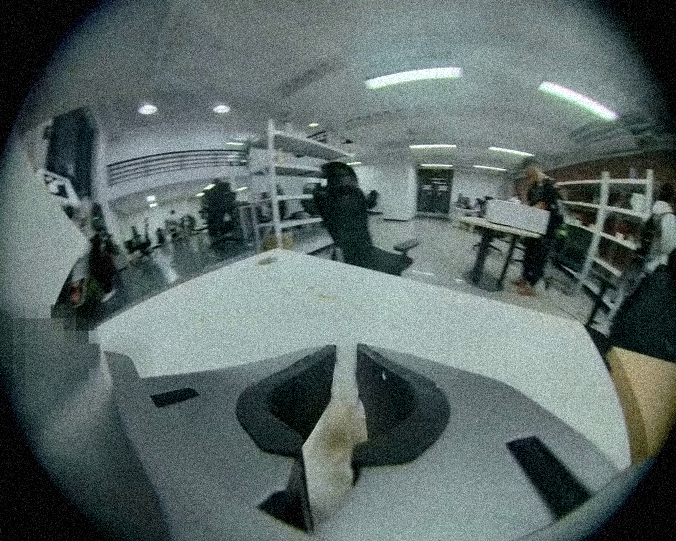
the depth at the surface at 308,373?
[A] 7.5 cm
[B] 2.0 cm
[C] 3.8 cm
[A]
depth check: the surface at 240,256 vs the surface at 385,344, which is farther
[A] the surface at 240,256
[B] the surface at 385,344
[A]
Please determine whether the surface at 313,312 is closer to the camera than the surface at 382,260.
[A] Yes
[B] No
[A]
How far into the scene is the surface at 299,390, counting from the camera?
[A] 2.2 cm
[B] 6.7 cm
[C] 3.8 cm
[B]
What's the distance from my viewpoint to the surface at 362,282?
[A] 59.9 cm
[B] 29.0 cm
[B]
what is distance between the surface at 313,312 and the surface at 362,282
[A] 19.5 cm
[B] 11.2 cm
[B]
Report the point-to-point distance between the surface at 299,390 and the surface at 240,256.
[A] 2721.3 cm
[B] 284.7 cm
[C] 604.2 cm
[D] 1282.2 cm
[B]
